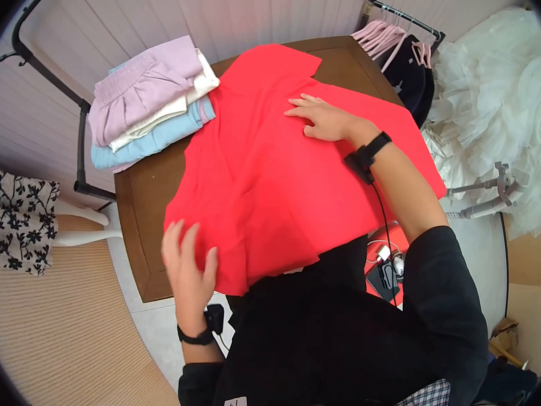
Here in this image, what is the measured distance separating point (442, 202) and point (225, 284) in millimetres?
1485

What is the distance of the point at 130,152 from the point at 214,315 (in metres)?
0.378

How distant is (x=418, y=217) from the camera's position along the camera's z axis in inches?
10.06

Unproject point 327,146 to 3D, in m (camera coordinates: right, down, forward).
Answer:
(0.115, -0.114, 0.404)

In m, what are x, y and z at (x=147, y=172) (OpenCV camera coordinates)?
(-0.285, -0.070, 0.418)

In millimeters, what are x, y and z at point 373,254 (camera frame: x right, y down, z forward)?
(355, 181, 649)

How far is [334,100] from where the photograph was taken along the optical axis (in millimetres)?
420

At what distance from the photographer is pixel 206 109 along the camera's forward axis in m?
0.403

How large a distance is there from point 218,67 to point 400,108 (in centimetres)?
46.5

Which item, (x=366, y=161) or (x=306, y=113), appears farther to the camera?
(x=306, y=113)

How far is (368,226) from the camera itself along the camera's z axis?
1.278ft

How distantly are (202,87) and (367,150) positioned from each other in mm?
330

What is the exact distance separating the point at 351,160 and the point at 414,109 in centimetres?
43.7

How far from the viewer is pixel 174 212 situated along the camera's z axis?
0.392 m

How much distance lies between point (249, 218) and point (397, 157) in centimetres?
27.5

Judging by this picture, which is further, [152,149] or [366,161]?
[152,149]

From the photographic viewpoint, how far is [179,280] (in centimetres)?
28.7

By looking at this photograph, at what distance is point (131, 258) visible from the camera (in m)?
0.395

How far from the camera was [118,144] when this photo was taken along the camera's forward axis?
35.3 centimetres

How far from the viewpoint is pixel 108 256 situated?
1138 mm
